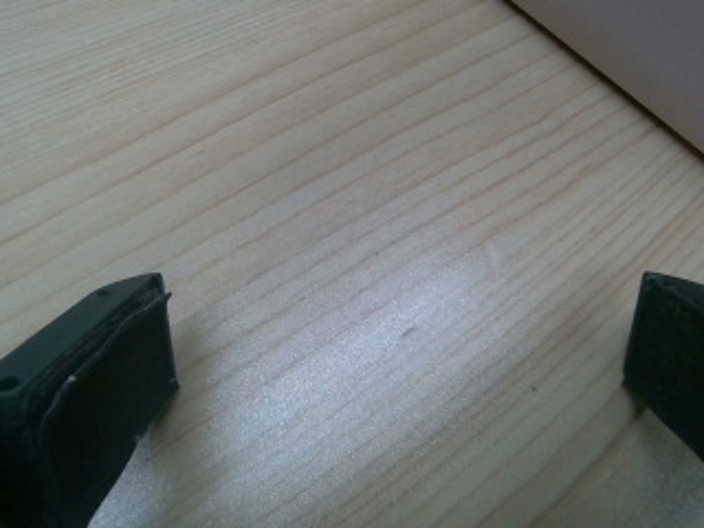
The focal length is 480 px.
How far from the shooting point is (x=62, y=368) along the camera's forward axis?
5.8 cm

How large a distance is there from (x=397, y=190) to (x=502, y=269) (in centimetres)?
3.2

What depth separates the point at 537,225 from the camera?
0.116 m

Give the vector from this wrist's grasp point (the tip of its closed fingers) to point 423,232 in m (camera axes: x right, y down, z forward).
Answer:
(0.008, -0.014, 0.002)

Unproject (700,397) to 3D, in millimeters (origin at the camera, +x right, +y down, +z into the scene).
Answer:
(53, 20, 73)

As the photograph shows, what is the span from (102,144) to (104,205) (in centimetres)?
2.0

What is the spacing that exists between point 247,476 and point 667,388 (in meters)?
0.076

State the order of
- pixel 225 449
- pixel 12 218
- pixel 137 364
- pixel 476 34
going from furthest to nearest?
1. pixel 476 34
2. pixel 12 218
3. pixel 225 449
4. pixel 137 364

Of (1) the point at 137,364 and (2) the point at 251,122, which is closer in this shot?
(1) the point at 137,364

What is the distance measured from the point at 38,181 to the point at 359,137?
83mm

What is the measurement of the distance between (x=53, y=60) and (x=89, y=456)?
0.412ft

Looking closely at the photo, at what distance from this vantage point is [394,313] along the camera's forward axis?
106mm

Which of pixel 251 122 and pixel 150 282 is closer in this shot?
pixel 150 282

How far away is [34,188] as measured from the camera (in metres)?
0.118

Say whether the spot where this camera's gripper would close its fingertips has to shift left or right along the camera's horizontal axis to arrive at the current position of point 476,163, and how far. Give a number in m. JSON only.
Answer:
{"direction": "right", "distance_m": 0.023}

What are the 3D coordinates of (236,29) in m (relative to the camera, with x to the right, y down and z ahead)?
(-0.035, -0.072, 0.144)

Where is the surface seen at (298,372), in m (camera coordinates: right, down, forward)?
(-0.011, 0.023, 0.100)

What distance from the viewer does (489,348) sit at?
10.3cm

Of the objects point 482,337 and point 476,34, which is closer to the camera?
point 482,337

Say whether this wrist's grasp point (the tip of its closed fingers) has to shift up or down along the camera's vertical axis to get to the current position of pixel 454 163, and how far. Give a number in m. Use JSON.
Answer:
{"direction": "up", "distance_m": 0.032}

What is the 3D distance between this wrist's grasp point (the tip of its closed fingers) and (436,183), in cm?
3.1

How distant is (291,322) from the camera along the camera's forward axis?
0.105 metres

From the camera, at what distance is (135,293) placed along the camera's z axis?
0.074m

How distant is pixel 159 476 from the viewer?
0.298 ft

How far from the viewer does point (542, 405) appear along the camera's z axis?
0.098 meters

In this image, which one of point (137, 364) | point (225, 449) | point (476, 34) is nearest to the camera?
point (137, 364)

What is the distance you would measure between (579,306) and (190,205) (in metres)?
0.095
